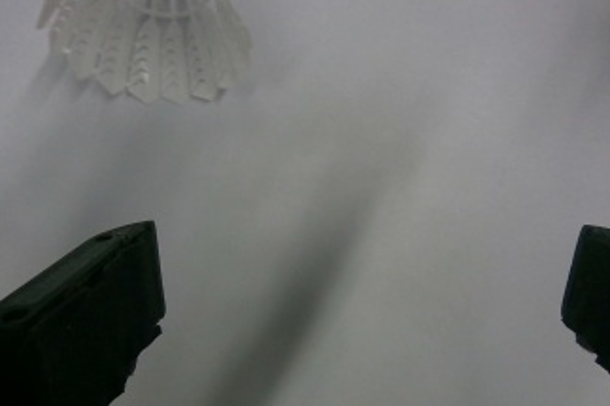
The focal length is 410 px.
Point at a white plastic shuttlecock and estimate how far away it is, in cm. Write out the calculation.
Position in the image: (159, 48)
Endpoints: (51, 50), (250, 50)
Span in pixels = 250 - 51 = 199 px
Actual span ~ 7.5 cm
Distance = focal length * actual span / span in pixels = 410 * 7.5 / 199 = 15.5 cm
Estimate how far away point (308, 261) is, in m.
0.17
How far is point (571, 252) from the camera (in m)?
0.19
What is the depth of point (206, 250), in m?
0.16
